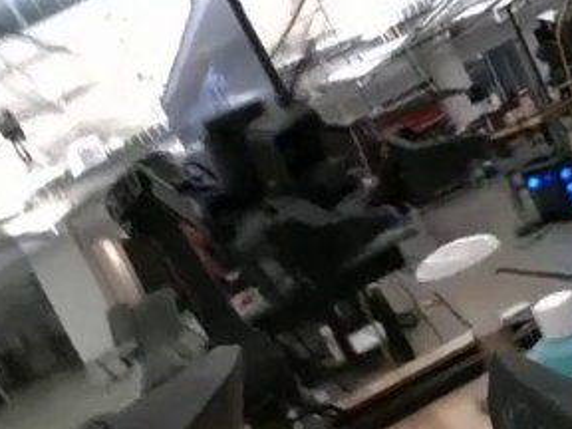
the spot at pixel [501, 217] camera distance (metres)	5.23
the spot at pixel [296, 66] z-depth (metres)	4.81
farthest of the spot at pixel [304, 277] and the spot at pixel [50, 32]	spot at pixel [50, 32]
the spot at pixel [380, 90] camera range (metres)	4.84
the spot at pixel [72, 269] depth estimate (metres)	4.55
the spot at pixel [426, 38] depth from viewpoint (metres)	4.83
